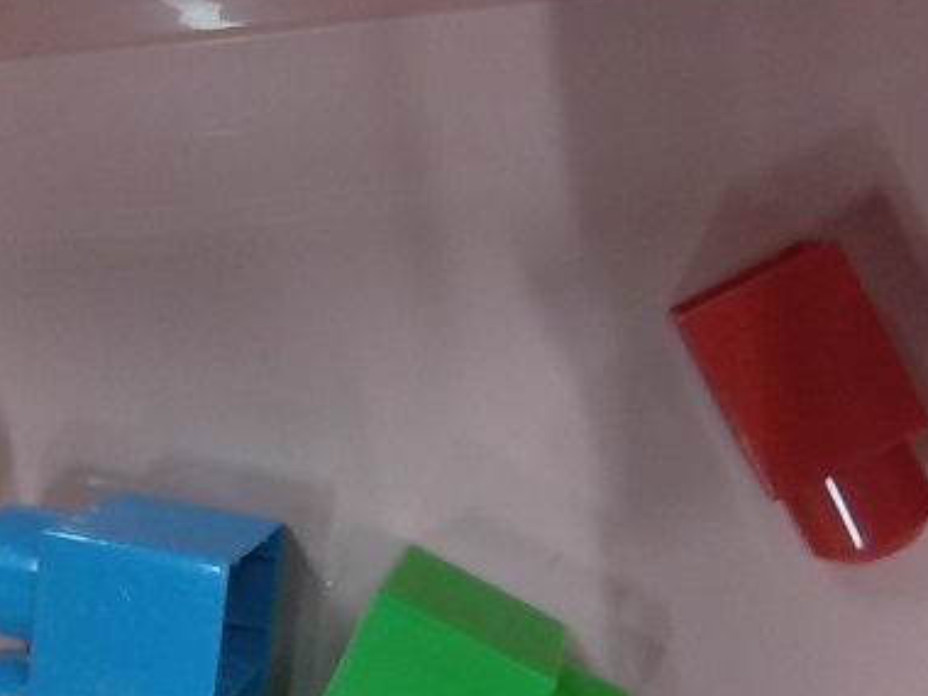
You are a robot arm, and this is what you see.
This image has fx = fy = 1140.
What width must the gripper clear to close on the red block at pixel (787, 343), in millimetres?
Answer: 32 mm.
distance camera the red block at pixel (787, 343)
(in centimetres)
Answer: 21 cm.
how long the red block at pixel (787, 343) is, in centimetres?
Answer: 6 cm.
